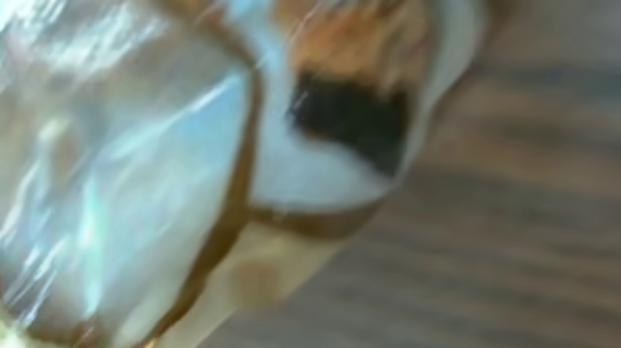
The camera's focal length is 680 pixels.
### How far is point (x=47, y=131) from me, looking through this camera?
(A) 13 centimeters (B) 38 centimeters (C) 23 centimeters (D) 8 centimeters
A

### Quick one: depth of point (x=422, y=1)?
(A) 11 centimeters (B) 5 centimeters
A

### Which lies at the greater depth: point (x=533, y=290) or point (x=254, y=7)?
(A) point (x=254, y=7) (B) point (x=533, y=290)
B

